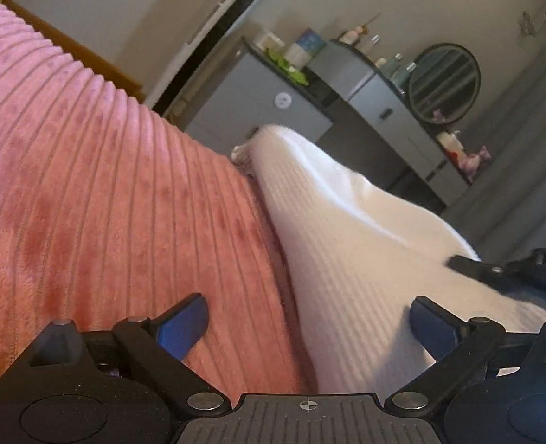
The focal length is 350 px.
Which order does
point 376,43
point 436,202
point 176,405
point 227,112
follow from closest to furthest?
point 176,405 < point 227,112 < point 376,43 < point 436,202

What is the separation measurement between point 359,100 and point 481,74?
2.840 feet

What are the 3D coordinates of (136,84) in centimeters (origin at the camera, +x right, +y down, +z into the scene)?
(-59.9, -58.2, 131.8)

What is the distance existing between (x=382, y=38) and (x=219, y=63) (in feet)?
2.385

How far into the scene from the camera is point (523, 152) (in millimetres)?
1191

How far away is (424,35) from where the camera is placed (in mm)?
1283

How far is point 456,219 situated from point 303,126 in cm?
80.5

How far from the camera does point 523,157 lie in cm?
118.2

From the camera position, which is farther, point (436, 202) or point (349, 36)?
point (436, 202)

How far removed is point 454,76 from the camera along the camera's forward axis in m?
1.377

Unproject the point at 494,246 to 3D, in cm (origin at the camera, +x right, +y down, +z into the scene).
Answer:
(87.6, 10.1, 116.8)

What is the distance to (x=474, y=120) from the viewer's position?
5.000 feet

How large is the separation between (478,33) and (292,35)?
0.936 metres

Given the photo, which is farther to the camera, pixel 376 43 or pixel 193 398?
pixel 376 43

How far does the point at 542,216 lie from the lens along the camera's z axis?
1.040 meters

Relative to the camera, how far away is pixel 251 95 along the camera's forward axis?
3.379 ft

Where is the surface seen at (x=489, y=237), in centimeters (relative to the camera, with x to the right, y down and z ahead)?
(87.1, 6.6, 119.8)

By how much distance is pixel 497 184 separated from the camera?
1.258 m

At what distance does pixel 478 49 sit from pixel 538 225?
3.031 ft

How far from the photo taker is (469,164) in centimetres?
141.1

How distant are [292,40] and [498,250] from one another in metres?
1.186

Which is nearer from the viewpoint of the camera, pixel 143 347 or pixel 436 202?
pixel 143 347

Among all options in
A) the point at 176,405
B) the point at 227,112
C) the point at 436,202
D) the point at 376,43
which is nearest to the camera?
the point at 176,405
